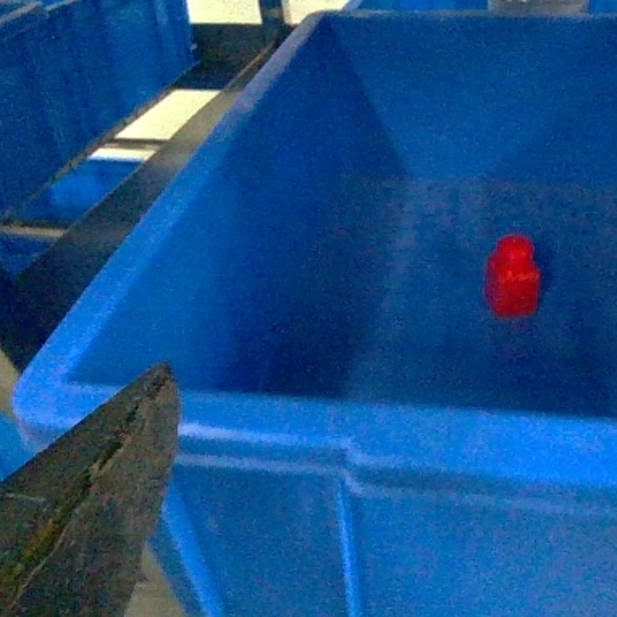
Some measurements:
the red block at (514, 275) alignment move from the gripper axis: 77 millimeters right and 187 millimeters down
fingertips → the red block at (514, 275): 380 millimeters
